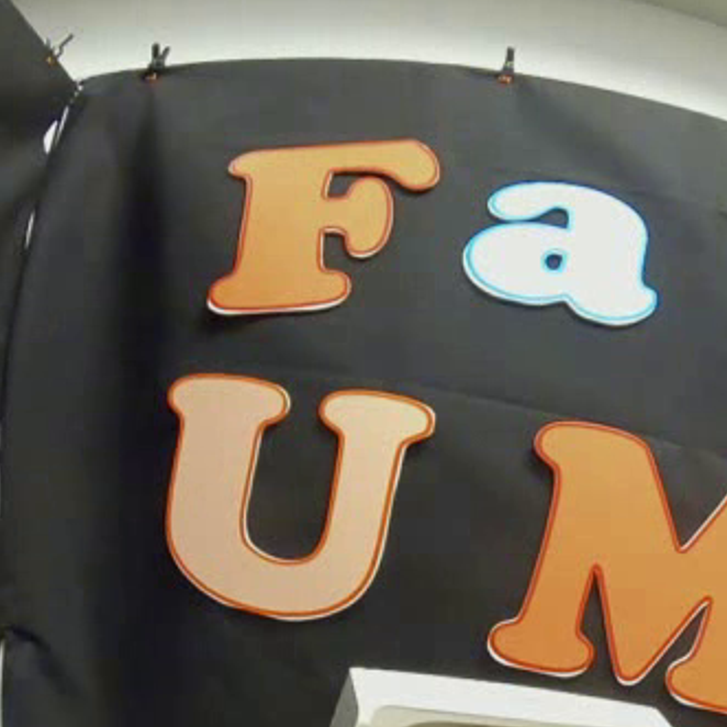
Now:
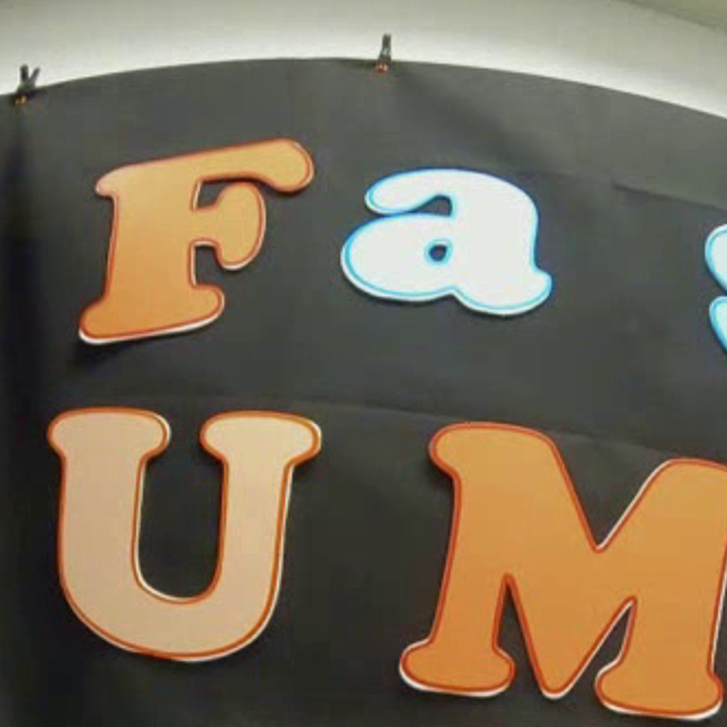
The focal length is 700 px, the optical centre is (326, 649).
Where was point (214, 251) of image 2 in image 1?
[342, 239]
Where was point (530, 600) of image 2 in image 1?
[614, 591]
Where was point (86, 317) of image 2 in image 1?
[215, 289]
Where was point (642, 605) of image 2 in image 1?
[716, 606]
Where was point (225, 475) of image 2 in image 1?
[340, 448]
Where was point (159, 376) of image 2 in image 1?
[280, 351]
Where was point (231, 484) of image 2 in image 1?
[345, 457]
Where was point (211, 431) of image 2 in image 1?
[330, 406]
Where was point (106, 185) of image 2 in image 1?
[240, 166]
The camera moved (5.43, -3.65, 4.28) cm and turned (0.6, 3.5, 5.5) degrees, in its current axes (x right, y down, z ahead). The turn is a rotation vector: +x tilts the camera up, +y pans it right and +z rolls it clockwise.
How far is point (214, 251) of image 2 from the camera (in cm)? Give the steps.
In image 1: (342, 239)
Lens distortion: too large to triangulate
Depth by eye: about 69.8 cm
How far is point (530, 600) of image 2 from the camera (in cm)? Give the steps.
In image 1: (614, 591)
Lens distortion: too large to triangulate
Depth by eye: about 70.4 cm
